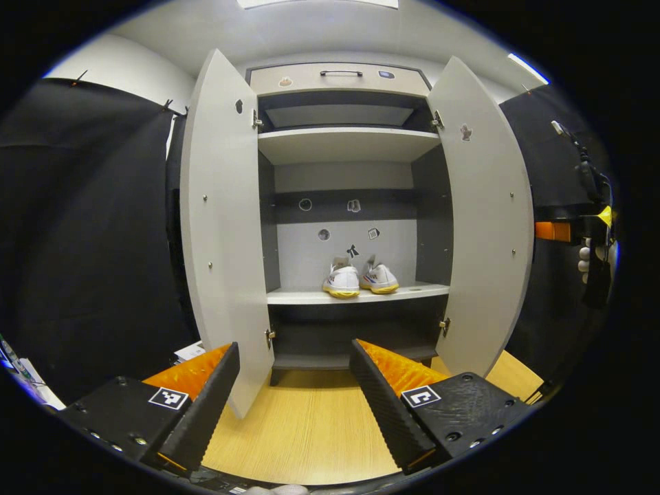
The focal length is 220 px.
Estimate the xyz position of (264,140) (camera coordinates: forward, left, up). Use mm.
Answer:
(465, 153, 302)

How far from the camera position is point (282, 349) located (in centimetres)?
56.6

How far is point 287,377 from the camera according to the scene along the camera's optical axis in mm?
574

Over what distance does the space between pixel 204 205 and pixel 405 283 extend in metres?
0.72

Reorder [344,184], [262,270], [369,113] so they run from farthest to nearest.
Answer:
[344,184] → [369,113] → [262,270]

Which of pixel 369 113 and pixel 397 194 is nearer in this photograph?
pixel 369 113

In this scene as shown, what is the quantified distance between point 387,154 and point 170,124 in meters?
1.06

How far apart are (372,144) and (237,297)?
54.1 cm

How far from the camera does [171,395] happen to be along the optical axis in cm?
5.4

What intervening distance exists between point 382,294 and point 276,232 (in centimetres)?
43.3

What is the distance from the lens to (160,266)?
2.565 ft

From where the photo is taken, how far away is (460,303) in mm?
437

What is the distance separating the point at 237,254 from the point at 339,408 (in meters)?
0.51

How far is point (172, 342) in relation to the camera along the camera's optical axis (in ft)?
2.58

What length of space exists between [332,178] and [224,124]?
49.4 cm

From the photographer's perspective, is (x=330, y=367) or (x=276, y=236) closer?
(x=330, y=367)

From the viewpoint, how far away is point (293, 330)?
684 mm

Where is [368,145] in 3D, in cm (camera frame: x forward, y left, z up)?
(54.9, -11.8, 32.2)

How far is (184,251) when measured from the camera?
8.33 inches

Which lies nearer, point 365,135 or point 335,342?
point 365,135

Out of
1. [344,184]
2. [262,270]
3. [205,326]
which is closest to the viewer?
[205,326]

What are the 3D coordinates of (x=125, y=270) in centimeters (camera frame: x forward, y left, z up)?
(58.0, 80.0, -10.2)

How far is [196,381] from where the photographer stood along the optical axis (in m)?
0.08
